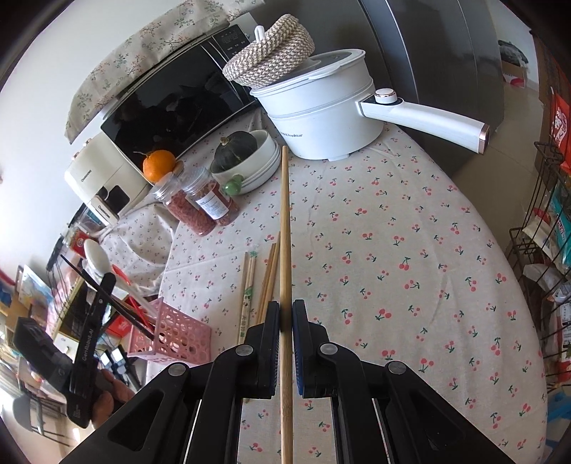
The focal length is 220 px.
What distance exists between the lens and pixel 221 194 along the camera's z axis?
1.268 ft

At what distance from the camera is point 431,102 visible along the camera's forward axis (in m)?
0.333

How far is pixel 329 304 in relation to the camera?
0.820 ft

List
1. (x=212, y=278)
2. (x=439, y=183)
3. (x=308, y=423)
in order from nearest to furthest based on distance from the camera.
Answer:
(x=308, y=423) → (x=439, y=183) → (x=212, y=278)

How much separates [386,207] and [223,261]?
10.95 inches

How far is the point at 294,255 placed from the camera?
1.032 feet

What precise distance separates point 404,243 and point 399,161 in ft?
0.548

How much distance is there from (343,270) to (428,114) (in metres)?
0.240

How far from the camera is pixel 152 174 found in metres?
0.400

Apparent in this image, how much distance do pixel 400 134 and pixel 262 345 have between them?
44.5 cm

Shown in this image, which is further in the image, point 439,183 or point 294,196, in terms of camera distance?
point 294,196

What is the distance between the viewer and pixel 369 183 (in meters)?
0.322

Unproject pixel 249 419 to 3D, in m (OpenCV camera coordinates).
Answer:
(-0.044, 0.201, 0.203)

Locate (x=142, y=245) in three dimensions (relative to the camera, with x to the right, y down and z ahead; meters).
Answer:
(-0.468, -0.020, 0.600)

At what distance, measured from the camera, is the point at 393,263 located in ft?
0.783

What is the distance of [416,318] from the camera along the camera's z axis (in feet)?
0.632

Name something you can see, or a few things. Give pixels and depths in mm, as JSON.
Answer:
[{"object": "tablecloth", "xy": [393, 250], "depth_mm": 248}]

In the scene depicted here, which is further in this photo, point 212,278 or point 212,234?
point 212,234
